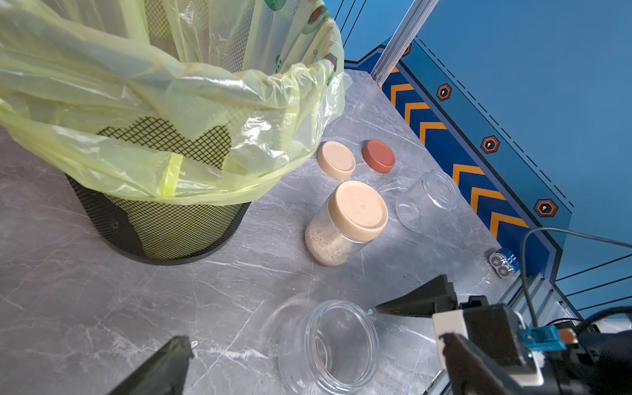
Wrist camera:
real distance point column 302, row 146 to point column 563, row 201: 73.3cm
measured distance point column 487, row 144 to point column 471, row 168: 7.5cm
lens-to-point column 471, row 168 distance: 76.9cm
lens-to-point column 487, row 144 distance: 72.6cm
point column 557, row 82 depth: 59.2cm
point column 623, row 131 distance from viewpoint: 52.8cm
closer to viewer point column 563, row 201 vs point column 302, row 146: point column 302, row 146
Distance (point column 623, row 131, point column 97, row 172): 84.0cm
